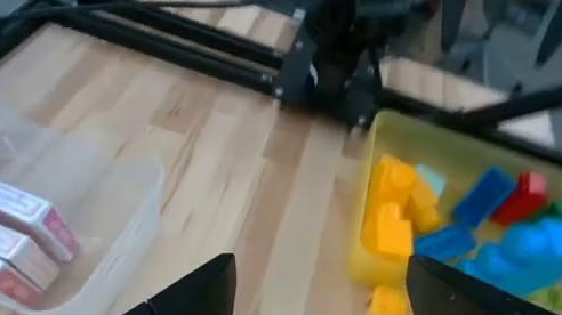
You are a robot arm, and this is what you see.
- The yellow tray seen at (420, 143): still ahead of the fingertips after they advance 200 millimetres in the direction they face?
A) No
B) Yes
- B)
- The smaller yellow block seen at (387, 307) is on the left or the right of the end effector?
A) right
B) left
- A)
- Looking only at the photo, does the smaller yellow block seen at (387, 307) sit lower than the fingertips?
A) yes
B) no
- A)
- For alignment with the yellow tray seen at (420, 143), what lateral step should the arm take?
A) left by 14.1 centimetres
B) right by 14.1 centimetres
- B)
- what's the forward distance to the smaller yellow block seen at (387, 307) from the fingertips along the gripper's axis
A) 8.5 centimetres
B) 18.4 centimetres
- B)
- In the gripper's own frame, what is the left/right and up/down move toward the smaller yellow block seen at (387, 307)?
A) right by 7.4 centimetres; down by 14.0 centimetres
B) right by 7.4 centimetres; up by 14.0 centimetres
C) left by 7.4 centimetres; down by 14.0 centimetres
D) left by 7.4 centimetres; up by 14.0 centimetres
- A)
